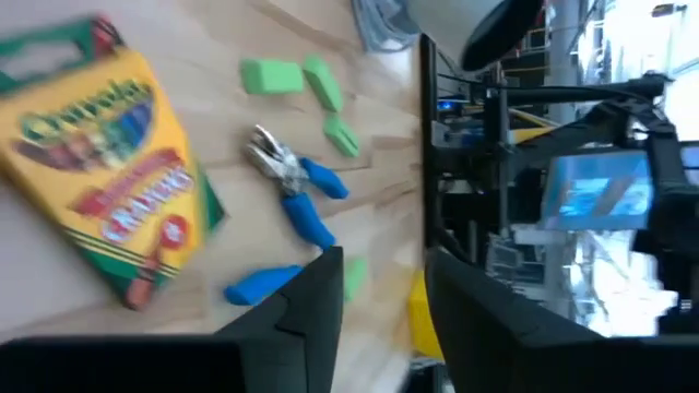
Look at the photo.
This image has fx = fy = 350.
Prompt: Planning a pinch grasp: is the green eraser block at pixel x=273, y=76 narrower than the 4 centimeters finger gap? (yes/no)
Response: yes

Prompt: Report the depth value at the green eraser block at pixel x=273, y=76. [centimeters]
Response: ~24.8 centimeters

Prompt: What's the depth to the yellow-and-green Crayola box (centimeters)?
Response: ~14.4 centimeters

